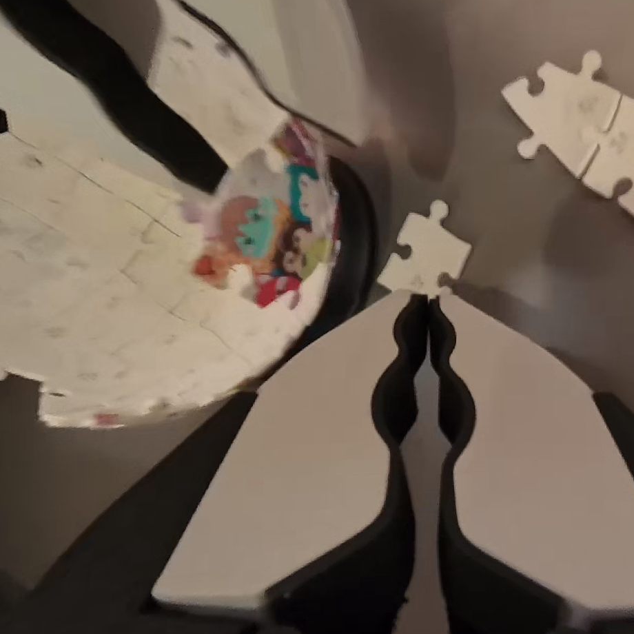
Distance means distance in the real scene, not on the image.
The distance of pixel 397,384 from pixel 139,341 is about 145 millimetres.
Of pixel 20,589 and pixel 128,48, the one with the larger depth is pixel 20,589.
From the lens, pixel 44,61 is about 124 millimetres away.
The camera is separated from pixel 139,341 by 221 millimetres.
